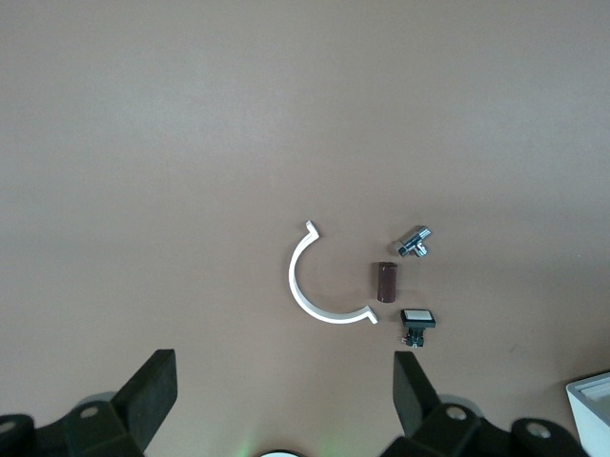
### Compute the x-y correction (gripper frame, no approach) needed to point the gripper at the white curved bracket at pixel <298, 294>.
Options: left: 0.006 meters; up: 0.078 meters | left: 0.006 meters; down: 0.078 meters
left: 0.006 meters; down: 0.078 meters

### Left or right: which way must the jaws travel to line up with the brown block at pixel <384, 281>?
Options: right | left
right

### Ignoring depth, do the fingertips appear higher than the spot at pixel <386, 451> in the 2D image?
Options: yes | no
yes

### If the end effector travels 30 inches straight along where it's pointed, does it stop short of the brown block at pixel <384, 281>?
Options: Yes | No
No

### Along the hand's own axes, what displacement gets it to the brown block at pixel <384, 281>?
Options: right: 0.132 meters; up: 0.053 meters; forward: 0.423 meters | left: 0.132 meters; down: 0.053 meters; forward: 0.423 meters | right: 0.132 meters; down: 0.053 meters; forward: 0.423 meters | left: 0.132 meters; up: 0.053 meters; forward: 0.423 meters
right: 0.132 meters; down: 0.053 meters; forward: 0.423 meters

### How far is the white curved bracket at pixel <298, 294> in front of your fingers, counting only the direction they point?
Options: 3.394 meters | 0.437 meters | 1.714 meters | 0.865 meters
0.437 meters

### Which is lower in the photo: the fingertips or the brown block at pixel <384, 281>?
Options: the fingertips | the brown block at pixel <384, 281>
the fingertips

